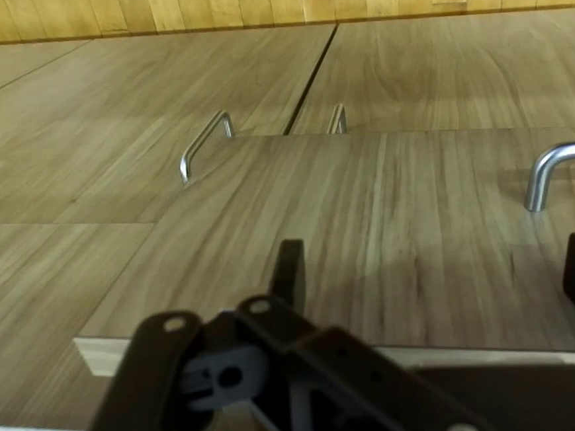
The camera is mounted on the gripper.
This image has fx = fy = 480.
In three-dimensional space, how far apart are the spot at <96, 12> and the spot at <512, 42>?
(a) 762 millimetres
(b) 1258 millimetres
(c) 462 millimetres
(d) 2077 millimetres
-> a
Is the spot at <458, 32> out past 1000 millimetres from the camera?
(a) No
(b) Yes
-> a
For the spot at <87, 155> and the spot at <96, 12>, which is farther from the camera?
(a) the spot at <96, 12>
(b) the spot at <87, 155>
-> a
How far is it from the spot at <458, 32> over to the spot at <87, 155>?
(a) 108 millimetres
(b) 504 millimetres
(c) 1088 millimetres
(d) 233 millimetres
-> b
How far away from the viewer does the spot at <321, 380> sit?
(a) 87 millimetres
(b) 180 millimetres
-> a
how far away is the spot at <512, 42> from the camera in this shot
(a) 1143 millimetres
(b) 591 millimetres
-> b
